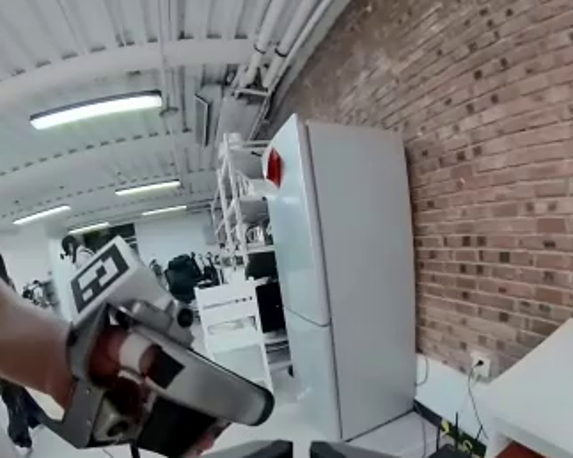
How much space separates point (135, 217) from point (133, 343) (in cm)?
593.3

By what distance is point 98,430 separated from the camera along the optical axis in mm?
127

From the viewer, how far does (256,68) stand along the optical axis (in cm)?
228.2

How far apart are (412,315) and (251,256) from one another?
1.416m

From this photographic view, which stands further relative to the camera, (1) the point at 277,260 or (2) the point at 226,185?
(2) the point at 226,185

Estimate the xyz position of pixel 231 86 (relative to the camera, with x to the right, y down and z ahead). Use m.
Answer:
(-0.595, -1.582, 2.942)

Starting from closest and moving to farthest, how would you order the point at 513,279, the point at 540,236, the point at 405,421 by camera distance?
the point at 540,236 → the point at 513,279 → the point at 405,421

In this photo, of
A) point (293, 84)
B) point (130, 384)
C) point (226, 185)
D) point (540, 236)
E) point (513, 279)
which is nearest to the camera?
point (130, 384)

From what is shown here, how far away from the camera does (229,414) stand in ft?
0.413

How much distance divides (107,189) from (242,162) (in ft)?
14.641

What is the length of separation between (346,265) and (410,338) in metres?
0.575

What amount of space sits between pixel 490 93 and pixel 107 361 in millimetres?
1314

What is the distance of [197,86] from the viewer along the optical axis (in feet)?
10.112

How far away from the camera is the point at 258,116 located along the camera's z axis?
10.666 feet

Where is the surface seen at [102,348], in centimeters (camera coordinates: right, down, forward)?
(-12.7, 7.3, 15.0)

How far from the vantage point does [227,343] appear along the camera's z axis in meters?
1.658

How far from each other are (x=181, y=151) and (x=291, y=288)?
172.29 inches

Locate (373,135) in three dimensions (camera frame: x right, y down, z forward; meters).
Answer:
(0.388, -0.439, 1.228)

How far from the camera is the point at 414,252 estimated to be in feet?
4.393

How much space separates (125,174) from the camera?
5229mm

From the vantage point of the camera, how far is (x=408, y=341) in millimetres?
1228

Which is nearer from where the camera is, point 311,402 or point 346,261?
point 346,261

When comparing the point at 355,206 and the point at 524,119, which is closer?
the point at 524,119
